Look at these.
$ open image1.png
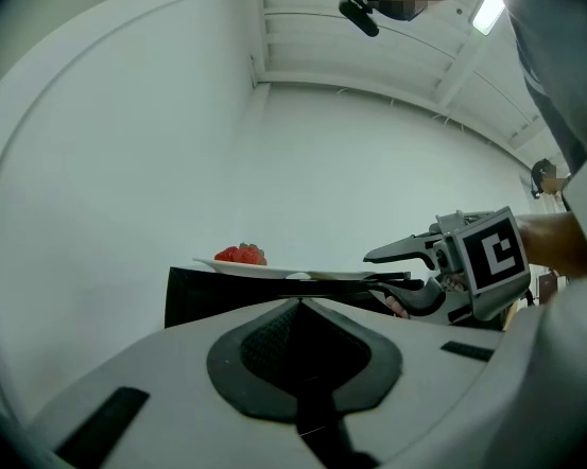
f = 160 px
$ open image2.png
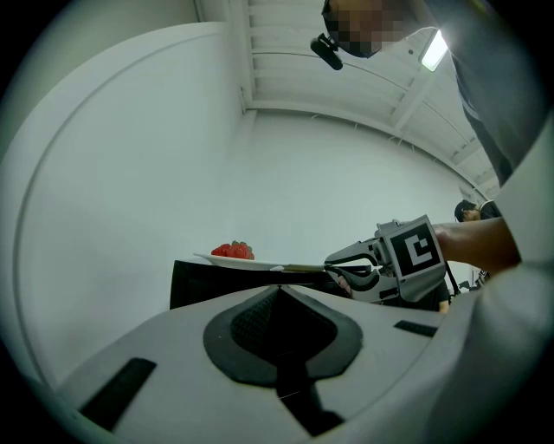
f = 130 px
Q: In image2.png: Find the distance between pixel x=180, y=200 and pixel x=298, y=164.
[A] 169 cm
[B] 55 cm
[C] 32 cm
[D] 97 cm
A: D
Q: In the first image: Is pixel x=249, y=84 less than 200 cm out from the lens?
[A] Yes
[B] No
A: A
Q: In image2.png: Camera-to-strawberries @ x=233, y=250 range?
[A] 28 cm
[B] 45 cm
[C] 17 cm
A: C
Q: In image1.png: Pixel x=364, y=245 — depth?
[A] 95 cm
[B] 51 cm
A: A
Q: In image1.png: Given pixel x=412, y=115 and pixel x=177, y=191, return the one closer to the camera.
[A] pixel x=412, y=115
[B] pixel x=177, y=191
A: B
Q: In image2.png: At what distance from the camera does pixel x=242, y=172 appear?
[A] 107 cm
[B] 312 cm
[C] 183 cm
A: A
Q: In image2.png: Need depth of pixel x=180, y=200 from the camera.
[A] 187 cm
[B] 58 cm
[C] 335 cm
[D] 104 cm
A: B
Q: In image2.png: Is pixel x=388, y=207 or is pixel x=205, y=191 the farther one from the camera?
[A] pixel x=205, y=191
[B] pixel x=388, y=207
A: B
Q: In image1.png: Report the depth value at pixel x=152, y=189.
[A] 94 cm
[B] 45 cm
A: B
